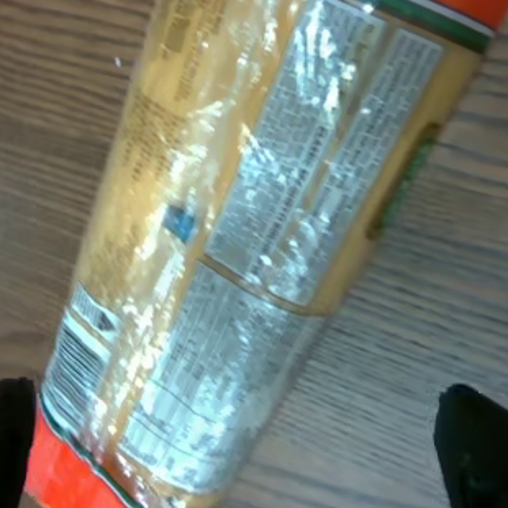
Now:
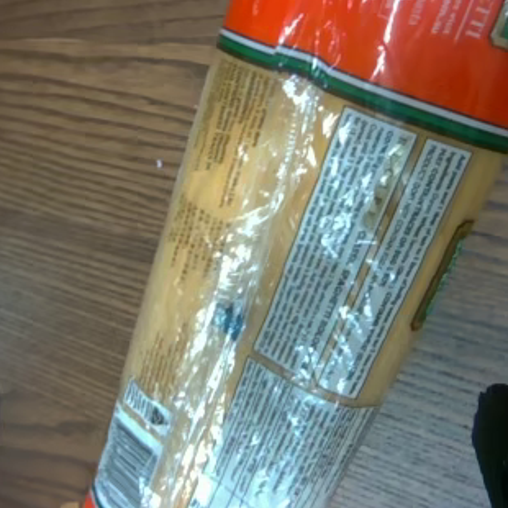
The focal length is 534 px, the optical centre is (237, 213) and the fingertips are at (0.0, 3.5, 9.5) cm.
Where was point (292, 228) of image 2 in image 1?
[249, 124]
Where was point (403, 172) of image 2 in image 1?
[370, 65]
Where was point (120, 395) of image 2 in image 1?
[68, 301]
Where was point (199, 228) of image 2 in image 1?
[152, 124]
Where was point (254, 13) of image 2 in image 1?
out of view
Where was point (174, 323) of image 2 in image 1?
[124, 225]
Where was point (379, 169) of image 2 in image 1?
[344, 60]
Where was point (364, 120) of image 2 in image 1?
[332, 4]
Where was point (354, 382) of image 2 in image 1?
[305, 289]
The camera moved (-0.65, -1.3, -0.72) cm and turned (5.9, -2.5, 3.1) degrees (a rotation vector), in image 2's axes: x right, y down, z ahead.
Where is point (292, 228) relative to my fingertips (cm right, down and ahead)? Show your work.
Match in image 1: (249, 124)
Lens distortion: small
Corrected for the turn = (249, 124) rotated by (-5.9, 2.5, -3.1) degrees = (269, 178)
Shift in y = 178 − 228 = -50 px
Pixels from centre = 178 − 213 = -35 px
Depth = (focal length × move down − pixels from centre × move ahead) / shift = (534 × (-1.3) − (-35) × (-0.72)) / (-50) = (-694.2 − 25.2) / (-50) = -719.4 / (-50) = 14.4 cm
Right of the camera = (x − centre x) × depth / focal length = (292 − 237) × 14.4 / 534 = 1.5 cm
Down from the camera = (y − centre y) × depth / focal length = (228 − 213) × 14.4 / 534 = 0.4 cm
Offset = (right, down, depth) − fingertips = (1.5, 0.4, 14.4) − (0.0, 3.5, 9.5) = (1.5, -3.1, 4.9) cm
If I closed now, would that point be between the fingertips? no
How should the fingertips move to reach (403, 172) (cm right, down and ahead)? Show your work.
Match in image 1: (370, 65)
Lens distortion: small
Corrected for the turn = (370, 65) rotated by (-5.9, 2.5, -3.1) degrees = (385, 114)
Shift in y = 114 − 172 = -58 px
Pixels from centre = 114 − 213 = -99 px
Depth = (focal length × move down − pixels from centre × move ahead) / shift = (534 × (-1.3) − (-99) × (-0.72)) / (-58) = (-694.2 − 71.28) / (-58) = -765.48 / (-58) = 13.2 cm
Right of the camera = (x − centre x) × depth / focal length = (403 − 237) × 13.2 / 534 = 4.1 cm
Down from the camera = (y − centre y) × depth / focal length = (172 − 213) × 13.2 / 534 = -1.0 cm
Offset = (right, down, depth) − fingertips = (4.1, -1.0, 13.2) − (0.0, 3.5, 9.5) = (4.1, -4.5, 3.7) cm
If I closed now, would that point be between the fingertips? no
